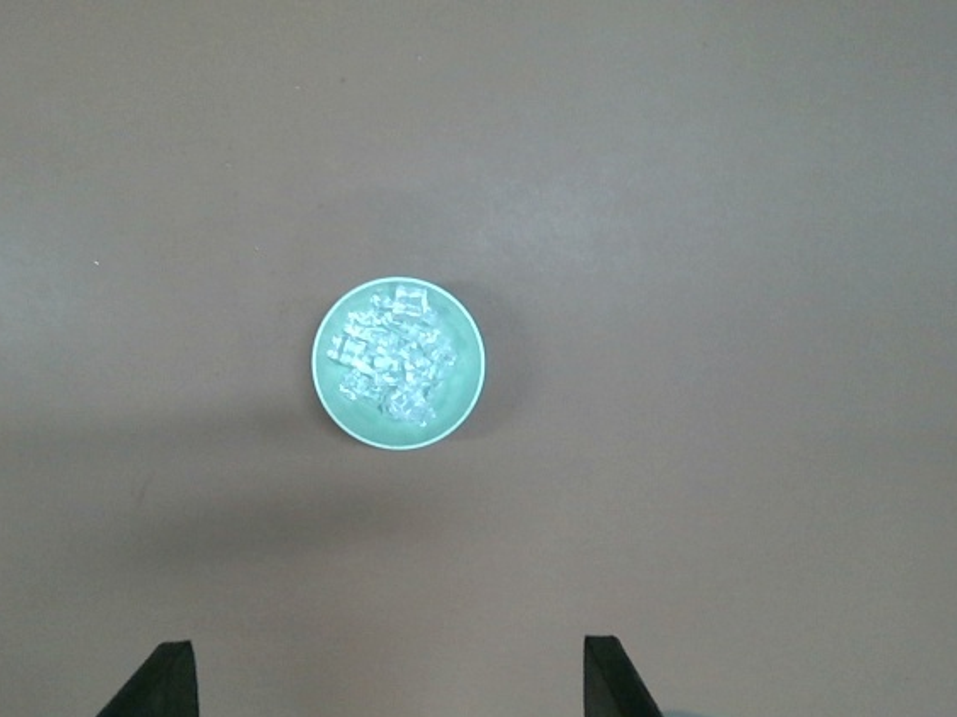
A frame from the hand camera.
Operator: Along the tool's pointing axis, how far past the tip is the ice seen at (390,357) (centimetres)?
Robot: 38.9
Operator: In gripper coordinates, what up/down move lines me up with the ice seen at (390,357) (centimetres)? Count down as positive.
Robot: -5.9
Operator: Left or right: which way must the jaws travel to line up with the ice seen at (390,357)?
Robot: left
